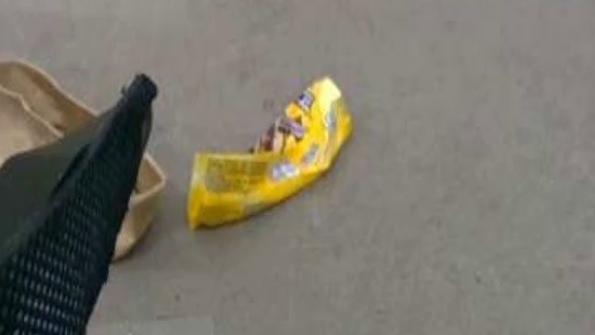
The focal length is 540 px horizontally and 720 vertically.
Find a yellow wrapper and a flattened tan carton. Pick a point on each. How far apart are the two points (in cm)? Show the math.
Yellow wrapper: at (271, 154), depth ~ 53.5 cm
Flattened tan carton: at (33, 111), depth ~ 50.4 cm
Difference across the image ~ 22.1 cm
Depth difference = 53.5 - 50.4 = 3.1 cm
Straight-line distance = sqrt(difference across the image**2 + depth difference**2) = sqrt(22.1**2 + 3.1**2) = 22.3 cm
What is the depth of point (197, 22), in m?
0.710
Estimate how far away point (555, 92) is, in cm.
69.4
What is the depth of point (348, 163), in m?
0.582
